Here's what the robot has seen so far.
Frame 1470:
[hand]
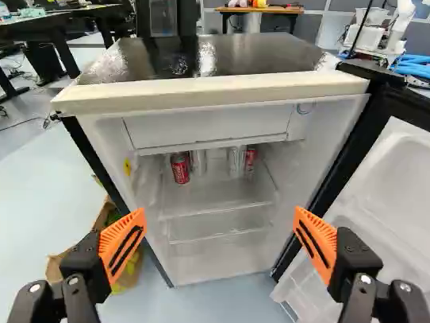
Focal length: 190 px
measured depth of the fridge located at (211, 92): 23.8 cm
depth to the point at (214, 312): 68.3 cm
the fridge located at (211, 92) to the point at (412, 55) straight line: 363.4 cm
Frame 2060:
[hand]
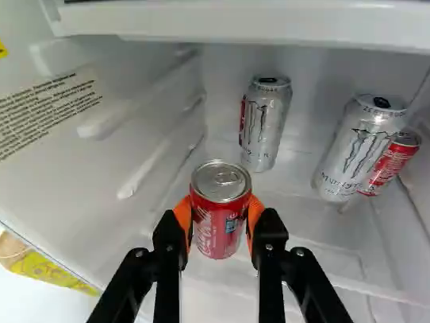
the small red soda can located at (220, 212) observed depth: 14.6 cm
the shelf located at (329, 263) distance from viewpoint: 36.4 cm
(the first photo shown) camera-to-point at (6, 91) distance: 225.1 cm
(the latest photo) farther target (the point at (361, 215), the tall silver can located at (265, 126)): The point at (361, 215)
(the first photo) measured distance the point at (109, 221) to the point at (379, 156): 85.0 cm
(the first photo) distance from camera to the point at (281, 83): 25.0 cm
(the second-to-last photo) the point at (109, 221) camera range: 74.4 cm
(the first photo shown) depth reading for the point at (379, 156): 28.0 cm
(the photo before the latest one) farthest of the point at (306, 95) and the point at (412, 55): The point at (412, 55)
